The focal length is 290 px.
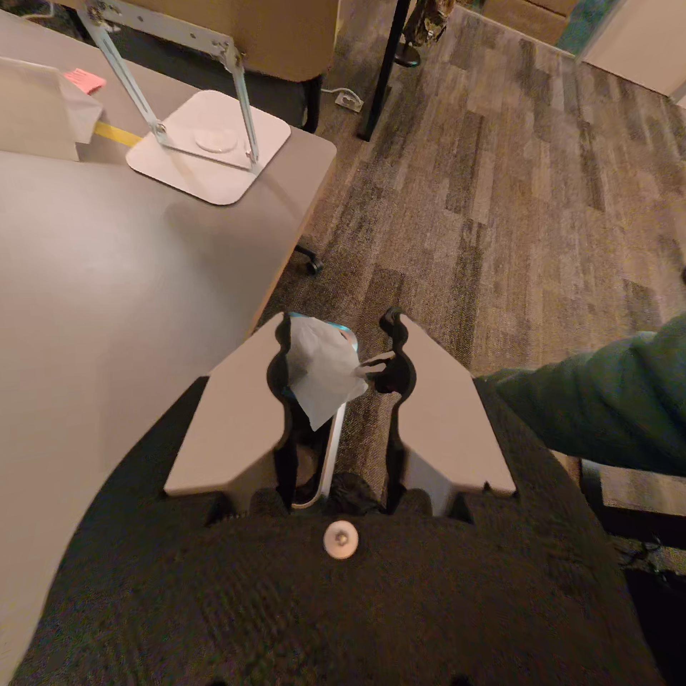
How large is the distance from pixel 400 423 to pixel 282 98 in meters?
0.92

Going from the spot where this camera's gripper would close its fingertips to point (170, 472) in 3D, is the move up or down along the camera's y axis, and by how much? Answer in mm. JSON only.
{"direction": "down", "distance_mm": 44}

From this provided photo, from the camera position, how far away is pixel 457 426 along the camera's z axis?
76 mm

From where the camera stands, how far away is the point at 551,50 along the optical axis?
2583 mm

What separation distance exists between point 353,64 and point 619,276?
2.08 m

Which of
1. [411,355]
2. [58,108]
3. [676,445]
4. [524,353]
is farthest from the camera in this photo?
[524,353]

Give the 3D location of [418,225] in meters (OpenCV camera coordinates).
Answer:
(0.379, -0.586, 1.437)

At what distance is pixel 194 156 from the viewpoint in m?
0.43

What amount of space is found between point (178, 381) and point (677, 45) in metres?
4.40

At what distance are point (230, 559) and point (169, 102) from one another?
0.66m

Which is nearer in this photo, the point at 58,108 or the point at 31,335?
the point at 31,335

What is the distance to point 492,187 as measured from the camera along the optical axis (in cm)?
167.0

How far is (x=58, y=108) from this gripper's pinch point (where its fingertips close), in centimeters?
50.4

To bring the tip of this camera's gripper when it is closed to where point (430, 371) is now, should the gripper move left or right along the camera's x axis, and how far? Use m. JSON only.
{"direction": "right", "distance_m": 0.029}

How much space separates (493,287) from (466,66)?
1.99 m

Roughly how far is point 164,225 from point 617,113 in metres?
3.60

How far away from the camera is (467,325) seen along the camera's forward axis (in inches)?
49.61

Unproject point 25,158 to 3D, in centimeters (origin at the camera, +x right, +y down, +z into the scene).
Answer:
(-41.7, -24.1, 37.7)

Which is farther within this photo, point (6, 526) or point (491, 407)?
point (6, 526)

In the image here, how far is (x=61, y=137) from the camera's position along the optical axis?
37.8 cm

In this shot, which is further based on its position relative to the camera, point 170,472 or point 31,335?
point 31,335

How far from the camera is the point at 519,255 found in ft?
4.89

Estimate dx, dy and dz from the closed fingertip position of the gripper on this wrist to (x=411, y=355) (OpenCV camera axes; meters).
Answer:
(0.024, 0.019, -0.050)

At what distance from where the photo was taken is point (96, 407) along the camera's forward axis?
286 millimetres

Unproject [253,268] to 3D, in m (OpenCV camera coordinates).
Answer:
(-0.118, -0.099, 0.380)

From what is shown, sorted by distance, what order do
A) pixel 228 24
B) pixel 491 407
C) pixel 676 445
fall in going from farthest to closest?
pixel 228 24 → pixel 676 445 → pixel 491 407

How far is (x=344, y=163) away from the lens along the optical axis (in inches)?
59.51
